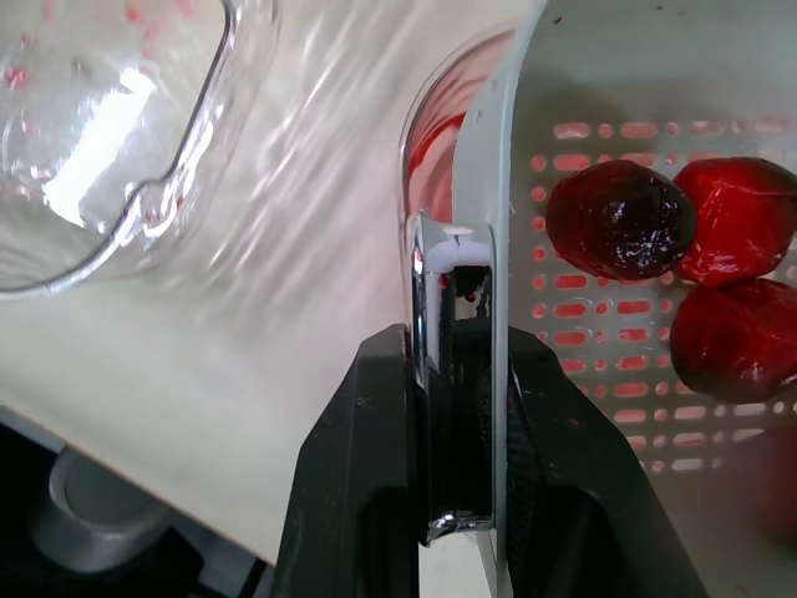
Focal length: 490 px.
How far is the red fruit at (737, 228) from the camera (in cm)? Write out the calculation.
Physical span ≈ 3.2 cm
Edge pixels: (735, 157), (740, 279)
Apparent span = √((740 - 735)² + (279 - 157)²) = 122 px
Depth = focal length × physical span / apparent span = 490 × 3.2 / 122 = 12.9 cm
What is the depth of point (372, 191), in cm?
20.3
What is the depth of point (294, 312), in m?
0.207
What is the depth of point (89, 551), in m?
0.313
